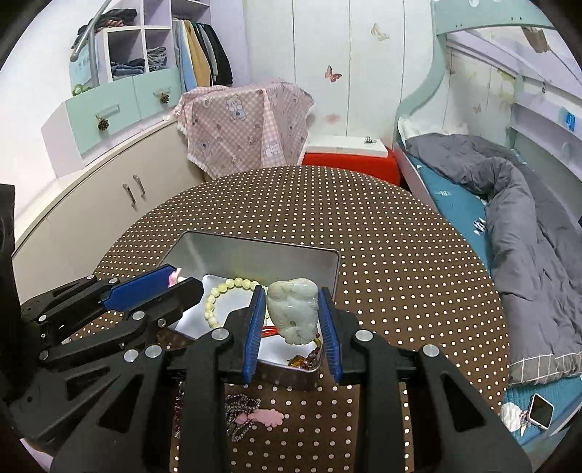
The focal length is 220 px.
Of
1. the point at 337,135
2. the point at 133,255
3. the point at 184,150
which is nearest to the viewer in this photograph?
the point at 133,255

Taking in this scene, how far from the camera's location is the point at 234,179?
40.6 centimetres

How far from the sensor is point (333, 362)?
0.240 ft

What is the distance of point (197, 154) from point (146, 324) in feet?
3.84

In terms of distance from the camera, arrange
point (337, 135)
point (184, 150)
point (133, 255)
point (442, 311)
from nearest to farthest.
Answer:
point (442, 311) → point (133, 255) → point (184, 150) → point (337, 135)

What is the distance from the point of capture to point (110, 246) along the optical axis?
631mm

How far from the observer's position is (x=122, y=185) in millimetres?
663

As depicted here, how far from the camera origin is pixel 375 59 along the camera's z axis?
111.7 cm

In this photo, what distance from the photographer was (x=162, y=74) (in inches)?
31.11

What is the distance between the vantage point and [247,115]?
36.00 inches

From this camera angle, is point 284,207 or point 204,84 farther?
point 204,84

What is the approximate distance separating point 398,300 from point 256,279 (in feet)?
0.47

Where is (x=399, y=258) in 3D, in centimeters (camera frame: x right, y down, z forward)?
(12.7, 2.5, 24.0)

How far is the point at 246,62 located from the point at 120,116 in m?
1.02

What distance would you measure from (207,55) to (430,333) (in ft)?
5.28

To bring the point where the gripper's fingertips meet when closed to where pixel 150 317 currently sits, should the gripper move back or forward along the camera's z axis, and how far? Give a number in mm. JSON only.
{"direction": "back", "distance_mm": 39}

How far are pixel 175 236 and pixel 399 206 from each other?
1.103 ft

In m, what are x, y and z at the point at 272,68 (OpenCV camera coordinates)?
(-0.130, -1.225, 1.295)

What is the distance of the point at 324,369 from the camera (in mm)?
158

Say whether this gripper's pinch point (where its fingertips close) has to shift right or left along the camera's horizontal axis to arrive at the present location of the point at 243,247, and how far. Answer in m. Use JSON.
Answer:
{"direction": "left", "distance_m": 0.041}

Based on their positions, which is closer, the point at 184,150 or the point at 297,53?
the point at 184,150

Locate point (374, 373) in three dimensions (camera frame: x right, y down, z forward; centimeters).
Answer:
(2.6, 4.2, 5.7)

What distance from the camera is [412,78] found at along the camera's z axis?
3.724ft

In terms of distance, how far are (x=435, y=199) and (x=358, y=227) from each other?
0.81 meters

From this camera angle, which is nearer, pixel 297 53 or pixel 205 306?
pixel 205 306

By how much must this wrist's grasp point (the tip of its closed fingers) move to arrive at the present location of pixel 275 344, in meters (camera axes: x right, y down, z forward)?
(-0.014, 0.055, 0.046)

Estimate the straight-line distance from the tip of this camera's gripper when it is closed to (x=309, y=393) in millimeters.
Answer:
88
